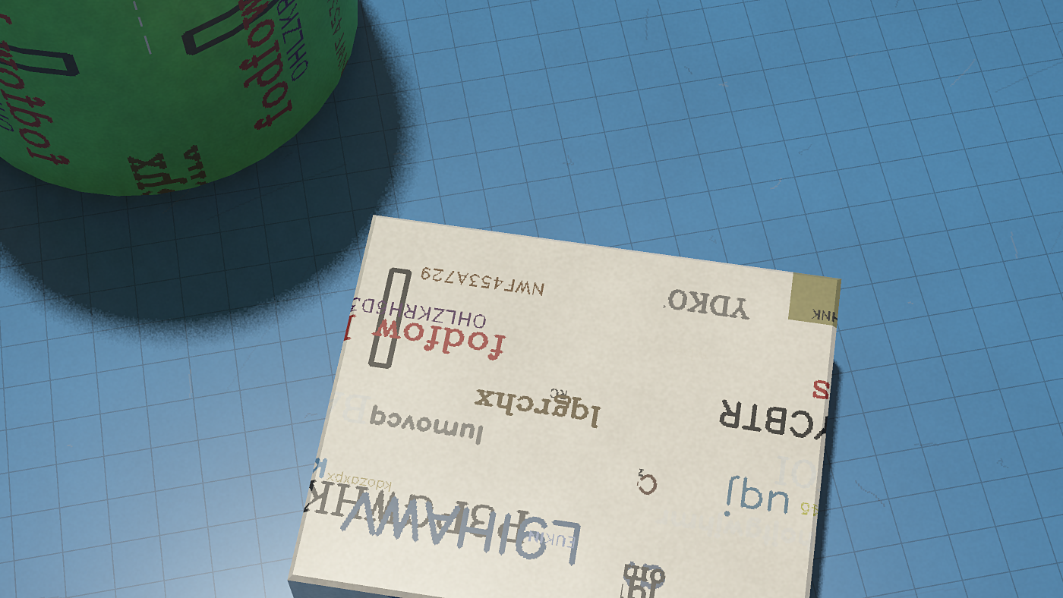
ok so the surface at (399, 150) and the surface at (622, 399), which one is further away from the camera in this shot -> The surface at (399, 150).
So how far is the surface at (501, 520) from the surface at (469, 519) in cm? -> About 0.5 centimetres.
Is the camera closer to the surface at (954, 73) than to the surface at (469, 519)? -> No.
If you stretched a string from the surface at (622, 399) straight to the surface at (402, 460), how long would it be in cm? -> About 3.8 centimetres.
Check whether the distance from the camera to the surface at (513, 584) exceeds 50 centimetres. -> No.
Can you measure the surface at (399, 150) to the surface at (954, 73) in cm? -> About 11.2 centimetres.
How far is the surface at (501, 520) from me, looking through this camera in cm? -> About 31.4 centimetres.
